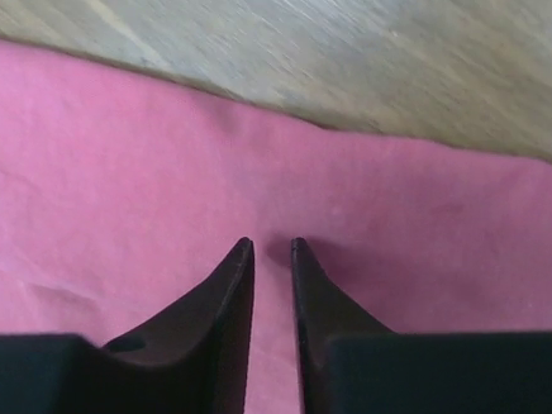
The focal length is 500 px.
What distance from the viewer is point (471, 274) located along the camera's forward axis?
0.138m

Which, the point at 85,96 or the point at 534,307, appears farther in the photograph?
the point at 85,96

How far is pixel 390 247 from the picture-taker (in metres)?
0.146

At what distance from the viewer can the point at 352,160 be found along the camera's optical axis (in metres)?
0.144

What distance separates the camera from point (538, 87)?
123 millimetres

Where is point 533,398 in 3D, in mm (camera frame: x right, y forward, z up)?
(16, 32, -12)

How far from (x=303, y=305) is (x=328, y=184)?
6.1 cm

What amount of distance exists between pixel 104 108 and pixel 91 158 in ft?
0.068

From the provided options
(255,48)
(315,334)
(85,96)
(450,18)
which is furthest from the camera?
(85,96)

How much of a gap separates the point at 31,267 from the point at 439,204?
16.7 cm

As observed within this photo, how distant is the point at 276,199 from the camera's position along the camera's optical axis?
0.515ft

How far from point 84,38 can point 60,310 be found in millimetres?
115

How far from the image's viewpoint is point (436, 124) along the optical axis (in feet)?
0.442

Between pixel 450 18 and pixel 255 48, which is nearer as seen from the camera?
pixel 450 18

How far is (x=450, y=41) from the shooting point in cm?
12.6

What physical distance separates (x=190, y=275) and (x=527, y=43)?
0.128 m

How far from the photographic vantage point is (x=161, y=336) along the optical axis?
0.262ft

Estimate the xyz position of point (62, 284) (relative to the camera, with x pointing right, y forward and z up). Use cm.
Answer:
(-8.7, 20.7, -3.2)

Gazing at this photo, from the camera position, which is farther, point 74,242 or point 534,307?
point 74,242

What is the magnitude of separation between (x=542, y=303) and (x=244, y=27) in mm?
114

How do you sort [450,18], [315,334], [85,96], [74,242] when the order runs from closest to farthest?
1. [315,334]
2. [450,18]
3. [85,96]
4. [74,242]

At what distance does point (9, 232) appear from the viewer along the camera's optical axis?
20.9 centimetres

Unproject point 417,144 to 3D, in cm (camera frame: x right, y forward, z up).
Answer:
(3.9, 13.6, 1.7)
